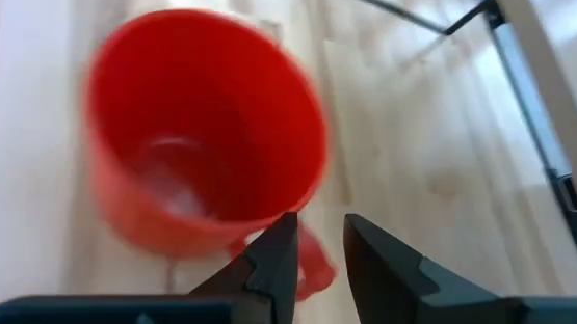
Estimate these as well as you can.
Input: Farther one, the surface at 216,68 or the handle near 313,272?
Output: surface at 216,68
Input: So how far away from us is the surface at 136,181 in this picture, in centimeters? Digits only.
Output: 17.7
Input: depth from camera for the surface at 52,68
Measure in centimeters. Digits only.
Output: 18.5
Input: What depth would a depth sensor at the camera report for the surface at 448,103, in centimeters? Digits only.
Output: 36.7
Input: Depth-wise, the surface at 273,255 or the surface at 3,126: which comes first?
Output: surface at 273,255
